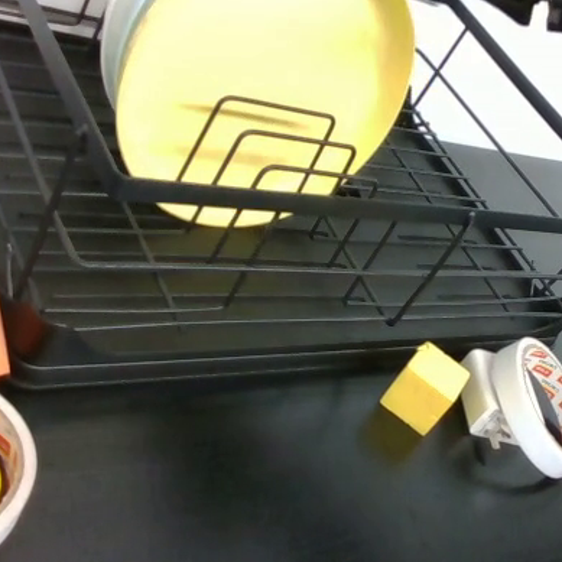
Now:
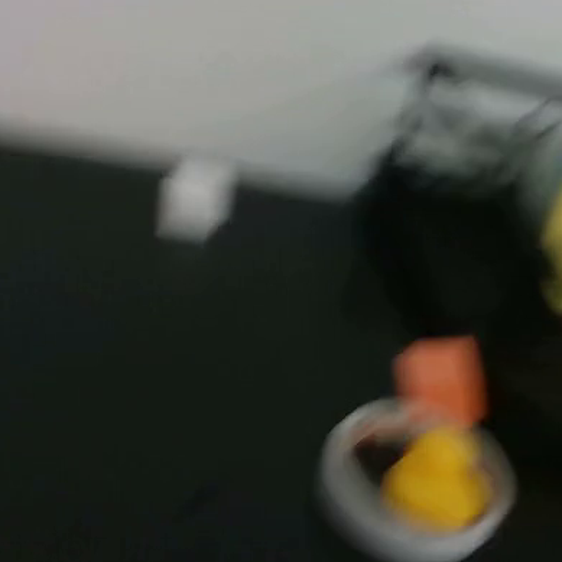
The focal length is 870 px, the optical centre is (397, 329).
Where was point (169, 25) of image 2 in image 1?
out of view
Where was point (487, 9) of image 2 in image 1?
out of view
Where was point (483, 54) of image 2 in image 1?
out of view
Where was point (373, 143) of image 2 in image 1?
out of view
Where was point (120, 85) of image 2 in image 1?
out of view
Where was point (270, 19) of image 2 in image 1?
out of view
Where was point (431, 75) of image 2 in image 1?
out of view
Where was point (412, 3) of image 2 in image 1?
out of view
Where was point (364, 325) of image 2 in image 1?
out of view
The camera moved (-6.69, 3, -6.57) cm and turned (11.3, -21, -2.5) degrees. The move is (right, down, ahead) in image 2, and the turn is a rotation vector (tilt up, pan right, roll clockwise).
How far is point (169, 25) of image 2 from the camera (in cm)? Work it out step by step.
Match in image 1: out of view, so can't triangulate
Estimated depth ≈ 60.7 cm
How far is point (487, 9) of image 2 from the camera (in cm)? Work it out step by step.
Match in image 1: out of view, so can't triangulate
Estimated depth ≈ 64.9 cm
